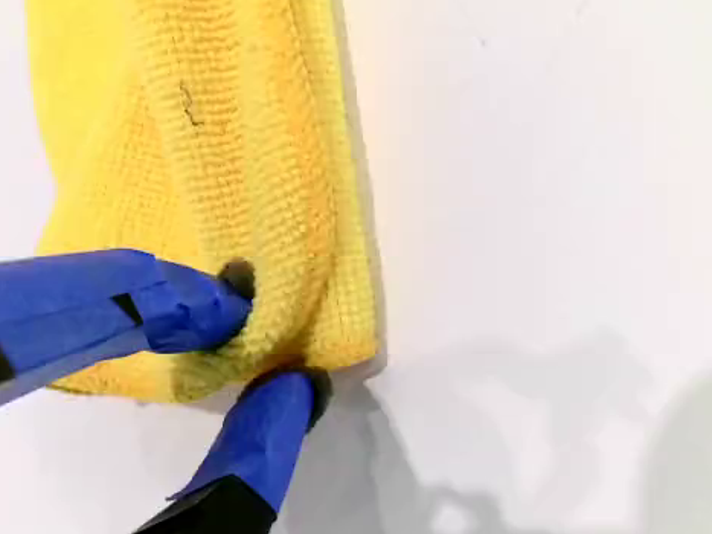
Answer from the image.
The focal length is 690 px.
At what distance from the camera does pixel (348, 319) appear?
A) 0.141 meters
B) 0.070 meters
A)
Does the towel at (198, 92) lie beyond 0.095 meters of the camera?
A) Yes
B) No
A)
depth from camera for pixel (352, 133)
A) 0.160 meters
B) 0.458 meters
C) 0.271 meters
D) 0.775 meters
A)
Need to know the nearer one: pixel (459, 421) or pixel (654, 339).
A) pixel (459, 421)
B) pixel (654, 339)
B)
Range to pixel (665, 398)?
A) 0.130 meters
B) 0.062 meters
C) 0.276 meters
A)
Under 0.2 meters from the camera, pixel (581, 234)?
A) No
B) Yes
B)
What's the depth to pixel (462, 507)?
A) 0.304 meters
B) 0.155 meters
B)
